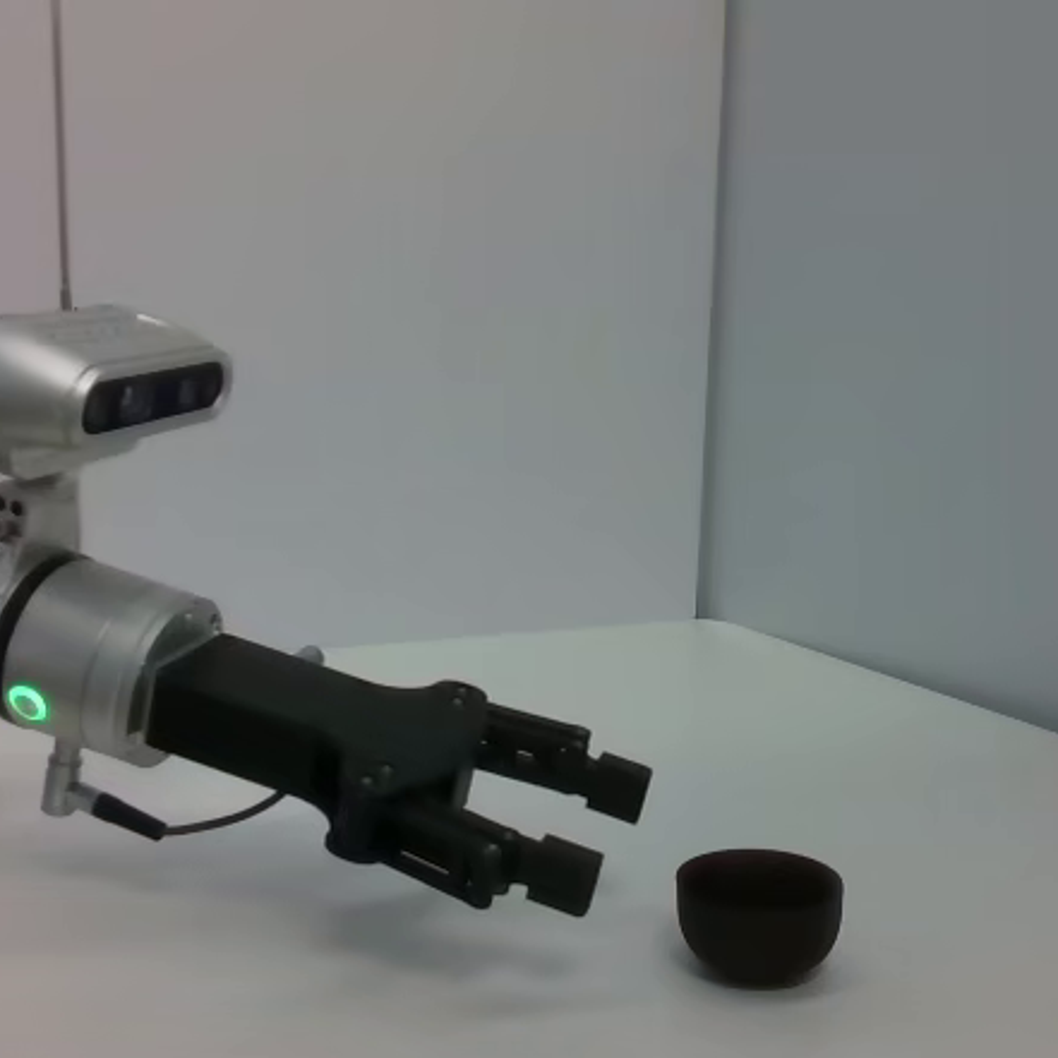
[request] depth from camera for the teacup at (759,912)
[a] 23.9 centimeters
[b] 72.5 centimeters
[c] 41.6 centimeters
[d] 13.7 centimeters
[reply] c
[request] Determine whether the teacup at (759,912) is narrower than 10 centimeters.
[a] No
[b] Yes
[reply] b
